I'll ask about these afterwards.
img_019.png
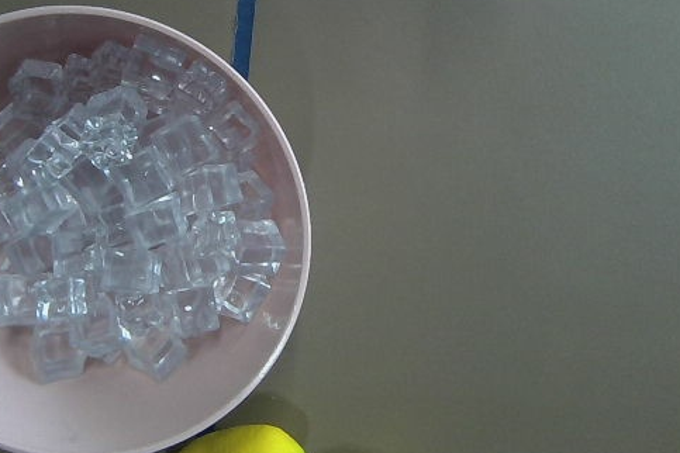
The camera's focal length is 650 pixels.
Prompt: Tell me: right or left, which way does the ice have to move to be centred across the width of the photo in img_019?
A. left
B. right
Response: B.

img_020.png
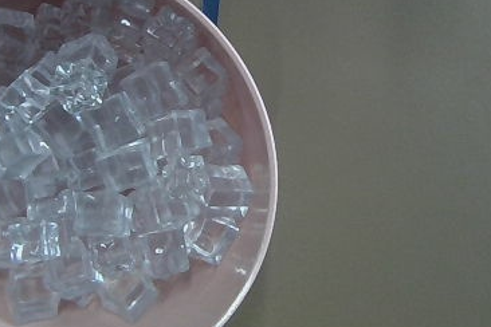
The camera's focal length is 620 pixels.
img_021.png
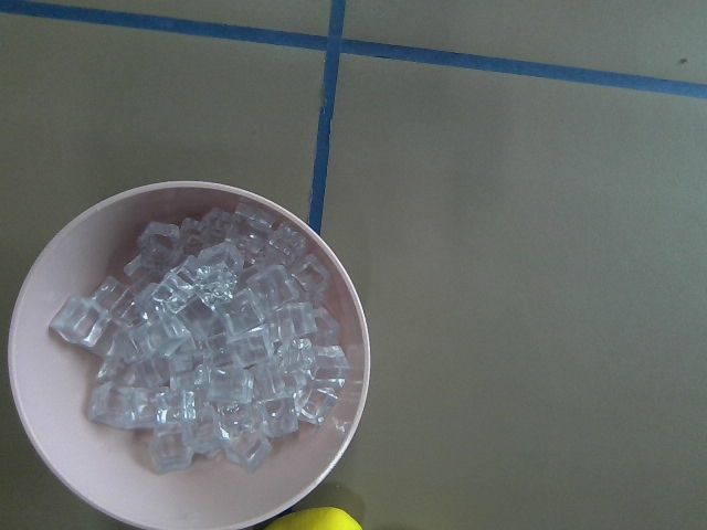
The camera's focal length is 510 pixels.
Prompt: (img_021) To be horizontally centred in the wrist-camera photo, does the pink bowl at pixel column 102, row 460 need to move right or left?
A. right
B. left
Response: A.

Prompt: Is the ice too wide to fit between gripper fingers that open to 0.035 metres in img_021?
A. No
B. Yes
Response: A.

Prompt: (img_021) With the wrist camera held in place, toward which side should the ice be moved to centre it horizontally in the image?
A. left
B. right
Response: B.

